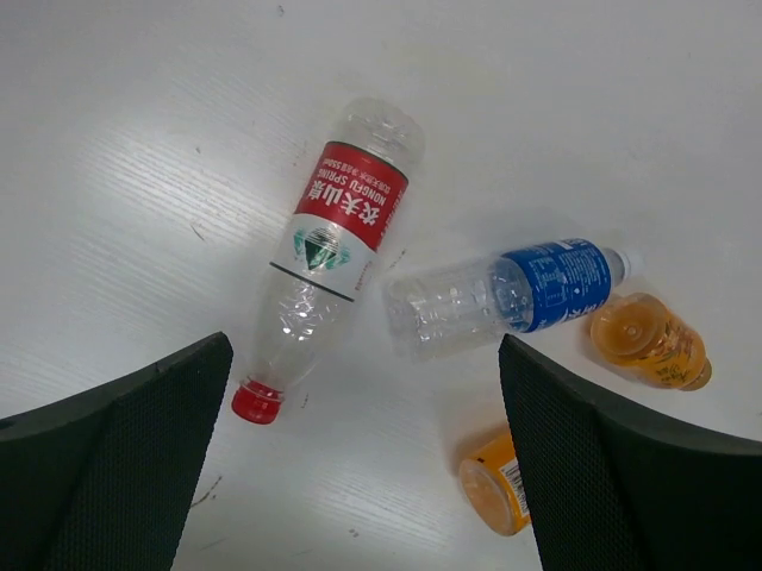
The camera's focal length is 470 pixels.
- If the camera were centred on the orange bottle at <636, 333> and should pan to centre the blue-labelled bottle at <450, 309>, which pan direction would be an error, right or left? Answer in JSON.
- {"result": "right"}
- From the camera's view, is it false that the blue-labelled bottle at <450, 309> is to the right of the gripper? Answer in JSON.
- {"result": "no"}
